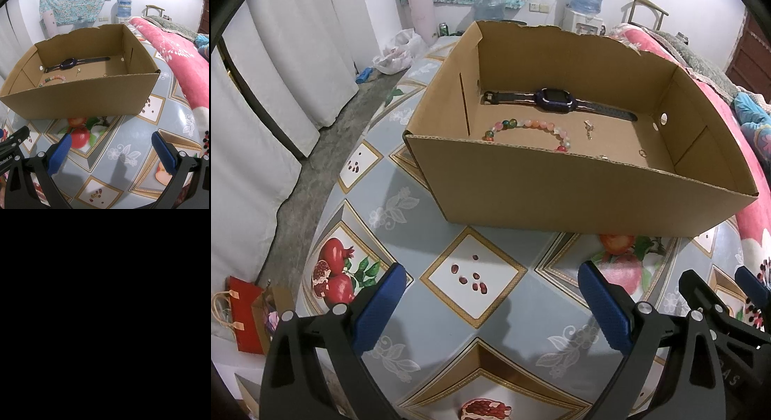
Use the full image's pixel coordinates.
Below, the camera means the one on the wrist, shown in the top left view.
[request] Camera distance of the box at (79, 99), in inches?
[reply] Depth: 5.2 inches.
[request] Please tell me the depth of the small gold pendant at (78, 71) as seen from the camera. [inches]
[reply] Roughly 10.8 inches from the viewpoint.
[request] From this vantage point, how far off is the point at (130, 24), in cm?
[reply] I'd say 45.9 centimeters.
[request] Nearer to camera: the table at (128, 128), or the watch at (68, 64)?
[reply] I'd say the table.
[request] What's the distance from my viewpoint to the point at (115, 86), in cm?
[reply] That's 11.1 centimeters.
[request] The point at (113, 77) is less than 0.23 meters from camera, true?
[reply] Yes
